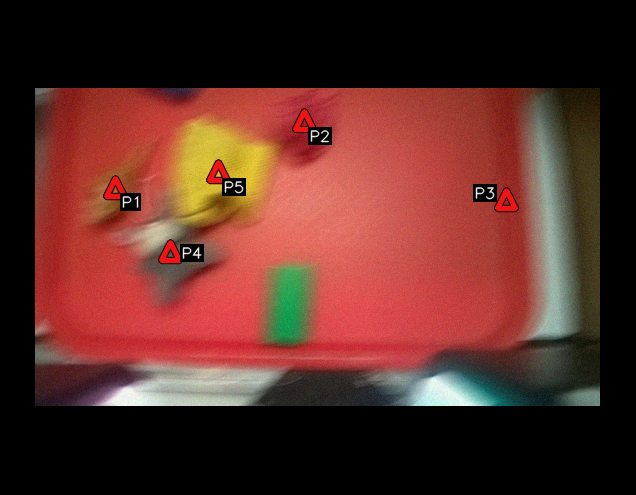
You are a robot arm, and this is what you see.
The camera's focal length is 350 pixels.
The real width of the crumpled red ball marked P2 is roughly 4.3 centimeters.
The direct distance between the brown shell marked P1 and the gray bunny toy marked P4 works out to 7.3 centimeters.
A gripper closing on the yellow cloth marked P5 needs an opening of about 7.5 centimeters.
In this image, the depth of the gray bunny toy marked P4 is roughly 26.6 centimeters.
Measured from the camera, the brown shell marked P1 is 28.0 centimeters away.
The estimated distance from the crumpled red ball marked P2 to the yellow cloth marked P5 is 7.8 centimeters.
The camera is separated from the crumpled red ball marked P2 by 27.0 centimeters.
